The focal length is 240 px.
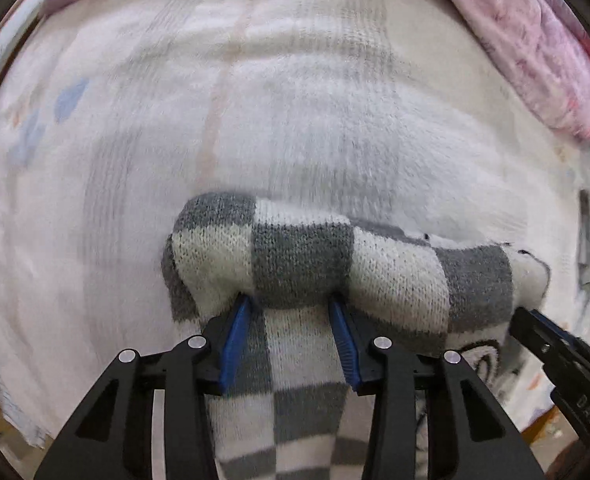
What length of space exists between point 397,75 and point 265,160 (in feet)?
0.508

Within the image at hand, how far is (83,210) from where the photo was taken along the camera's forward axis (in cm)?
14.6

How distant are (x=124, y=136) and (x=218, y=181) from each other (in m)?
0.100

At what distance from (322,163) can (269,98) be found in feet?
0.227

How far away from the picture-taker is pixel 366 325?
0.314 feet

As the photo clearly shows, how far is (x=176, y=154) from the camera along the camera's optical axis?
16.0 cm

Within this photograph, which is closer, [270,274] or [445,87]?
[270,274]

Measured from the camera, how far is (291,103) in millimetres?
162

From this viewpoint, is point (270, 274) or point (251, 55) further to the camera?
point (251, 55)

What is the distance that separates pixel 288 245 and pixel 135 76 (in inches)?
9.15

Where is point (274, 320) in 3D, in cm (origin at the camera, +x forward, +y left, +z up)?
(14.4, 1.3, -5.0)

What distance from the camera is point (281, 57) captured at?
17.4 centimetres

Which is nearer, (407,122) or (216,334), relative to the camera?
(216,334)

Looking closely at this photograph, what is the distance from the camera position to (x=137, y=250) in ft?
0.501

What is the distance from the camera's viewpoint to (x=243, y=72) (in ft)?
0.569

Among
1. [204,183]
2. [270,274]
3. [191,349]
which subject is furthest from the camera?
[204,183]

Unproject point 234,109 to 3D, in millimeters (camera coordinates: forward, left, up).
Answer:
(165, 47, 102)

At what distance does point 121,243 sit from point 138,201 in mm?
35

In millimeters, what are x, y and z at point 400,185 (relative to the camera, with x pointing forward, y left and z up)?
(169, -80, 41)

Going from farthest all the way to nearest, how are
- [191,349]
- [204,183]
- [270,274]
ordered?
1. [204,183]
2. [270,274]
3. [191,349]

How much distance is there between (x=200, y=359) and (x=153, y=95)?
0.717ft

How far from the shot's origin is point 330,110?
162 millimetres

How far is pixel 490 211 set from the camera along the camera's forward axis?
170 mm
